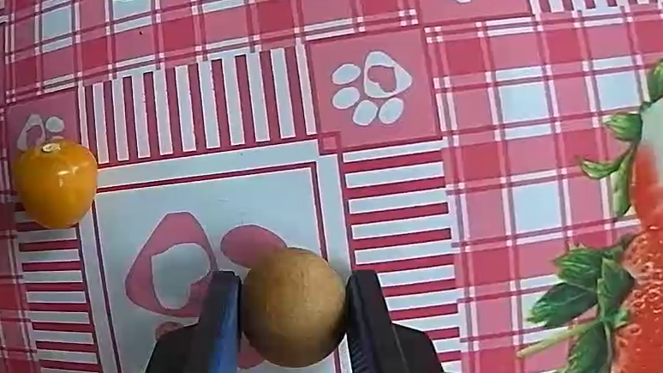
Operator: Does the brown fruit @ [292, 291] surpass 5 cm in width? Answer yes or no.
Robot: no
Operator: What's the distance from my viewpoint to the brown fruit @ [292, 291]?
Robot: about 10.4 cm
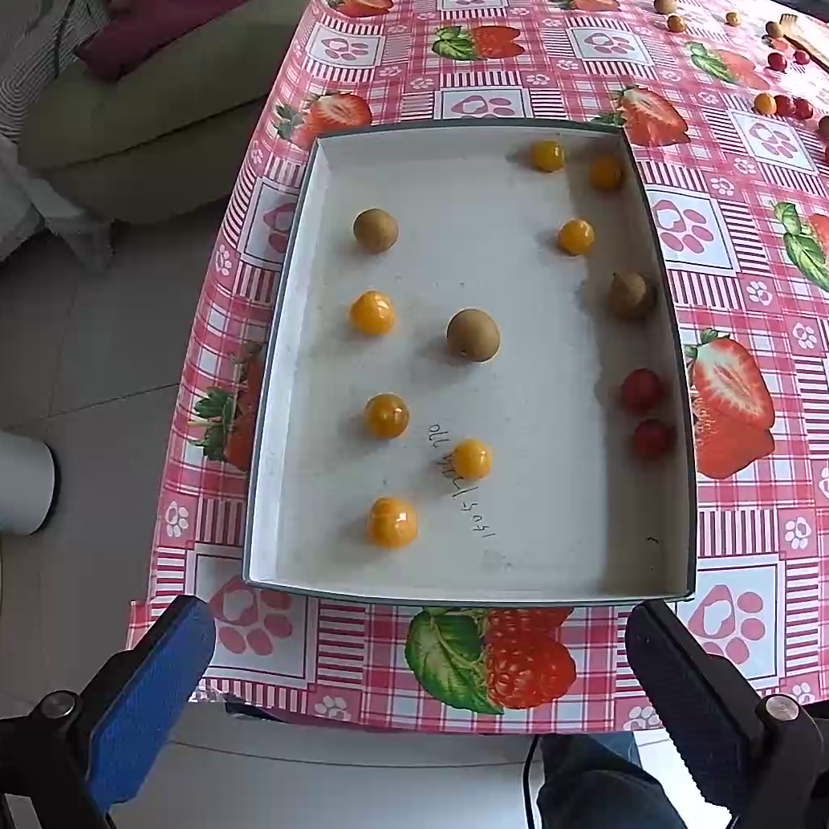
Operator: Does the brown round fruit @ [473, 335] surpass 1 cm in width? Answer yes or no.
Robot: yes
Operator: What's the distance from my viewpoint to the white shallow tray @ [570, 519]?
Robot: about 23.3 cm
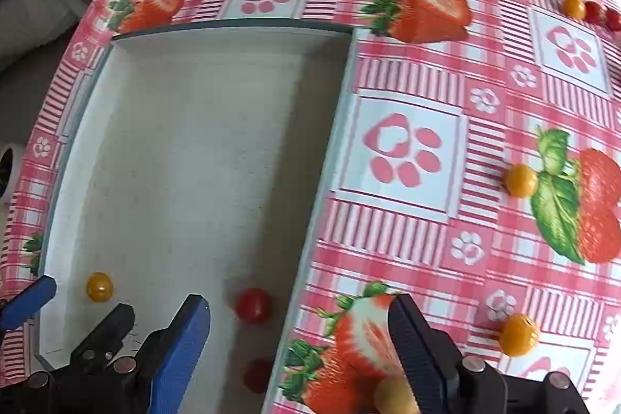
Operator: Does the red cherry tomato @ [252, 303] surpass 5.1 cm in width? Answer yes or no.
Robot: no
Operator: What's the distance from my viewpoint to the red cherry tomato @ [252, 303]?
Robot: about 17.6 cm
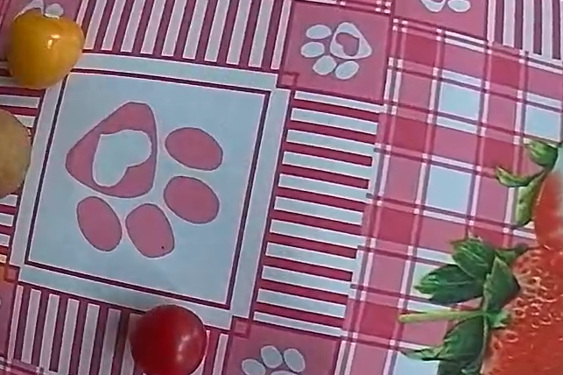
Operator: What's the distance from my viewpoint to the red cherry tomato @ [164, 337]?
Robot: about 13.4 cm
